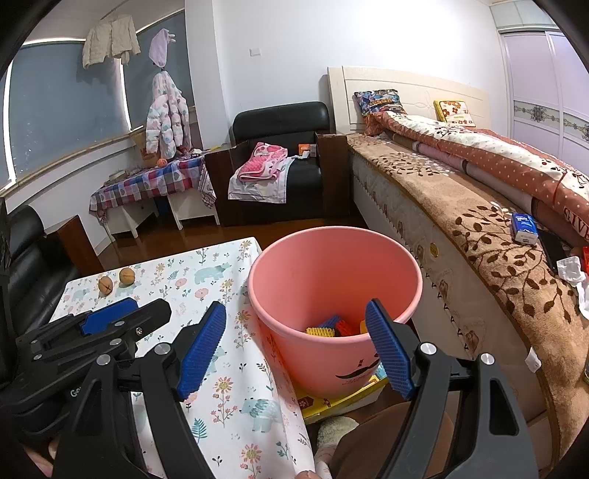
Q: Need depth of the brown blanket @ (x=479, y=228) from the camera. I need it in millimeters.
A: 339mm
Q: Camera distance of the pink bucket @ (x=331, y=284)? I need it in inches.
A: 16in
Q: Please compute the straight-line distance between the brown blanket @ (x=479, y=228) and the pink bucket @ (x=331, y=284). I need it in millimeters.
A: 320mm
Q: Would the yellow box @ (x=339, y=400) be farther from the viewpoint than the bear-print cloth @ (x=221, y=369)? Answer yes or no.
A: yes
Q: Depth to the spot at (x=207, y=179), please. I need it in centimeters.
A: 135cm
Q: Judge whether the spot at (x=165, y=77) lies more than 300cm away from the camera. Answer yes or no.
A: no
